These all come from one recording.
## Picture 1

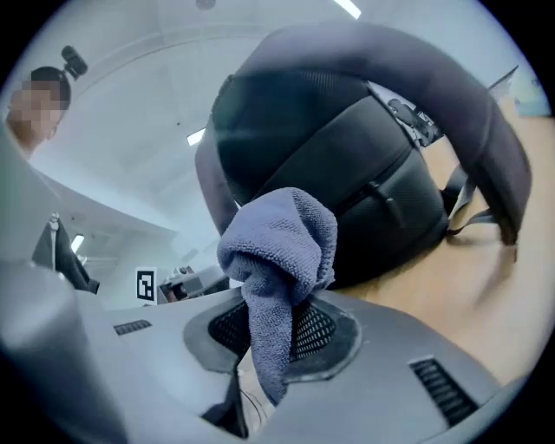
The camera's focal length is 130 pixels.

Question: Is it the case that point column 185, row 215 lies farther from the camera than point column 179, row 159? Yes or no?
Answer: yes

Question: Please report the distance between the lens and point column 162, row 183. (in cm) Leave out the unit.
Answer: 242

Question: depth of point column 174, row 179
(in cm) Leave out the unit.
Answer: 263

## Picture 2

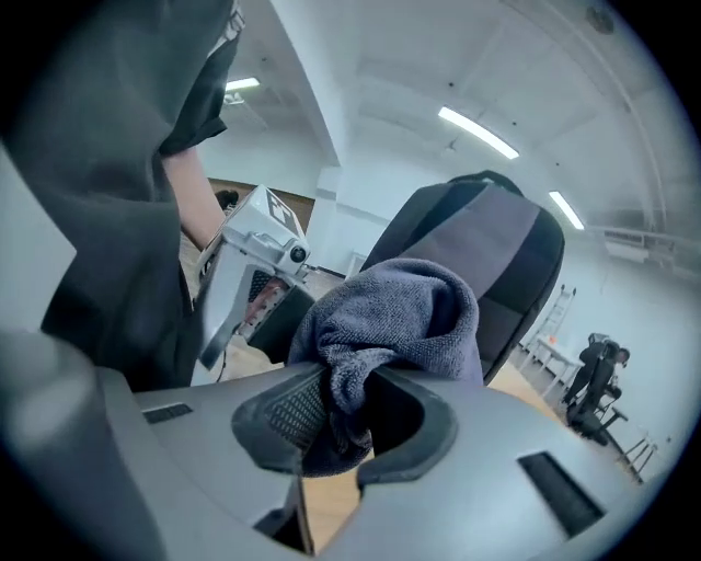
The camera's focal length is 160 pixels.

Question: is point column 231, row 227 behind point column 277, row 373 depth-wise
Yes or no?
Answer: yes

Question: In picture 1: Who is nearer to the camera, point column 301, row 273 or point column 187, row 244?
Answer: point column 301, row 273

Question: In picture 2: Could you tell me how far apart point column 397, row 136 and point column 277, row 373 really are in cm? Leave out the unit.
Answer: 384

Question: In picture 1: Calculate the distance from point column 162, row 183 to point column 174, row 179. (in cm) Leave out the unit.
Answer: 31

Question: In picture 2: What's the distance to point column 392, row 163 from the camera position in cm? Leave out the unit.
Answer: 277

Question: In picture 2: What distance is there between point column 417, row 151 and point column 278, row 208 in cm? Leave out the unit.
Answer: 372

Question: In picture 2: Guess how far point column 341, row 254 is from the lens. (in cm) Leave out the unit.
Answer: 347

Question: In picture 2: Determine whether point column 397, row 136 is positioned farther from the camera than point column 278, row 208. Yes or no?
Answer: yes

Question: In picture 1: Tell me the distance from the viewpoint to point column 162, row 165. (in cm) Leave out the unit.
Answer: 212

